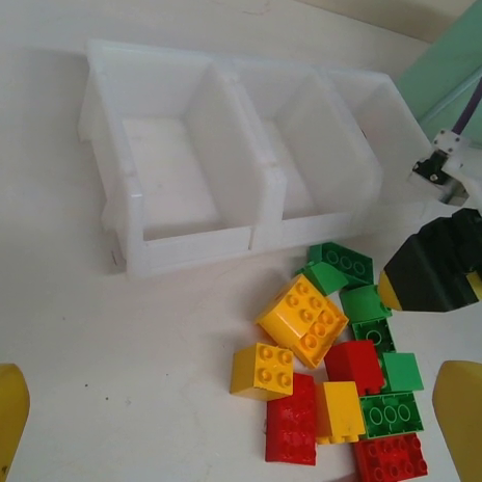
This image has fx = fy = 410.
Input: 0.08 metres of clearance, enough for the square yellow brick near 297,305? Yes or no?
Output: Yes.
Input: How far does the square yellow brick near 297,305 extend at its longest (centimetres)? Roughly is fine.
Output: Approximately 6 centimetres.
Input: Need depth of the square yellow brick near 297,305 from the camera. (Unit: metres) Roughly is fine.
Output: Approximately 0.32 metres.
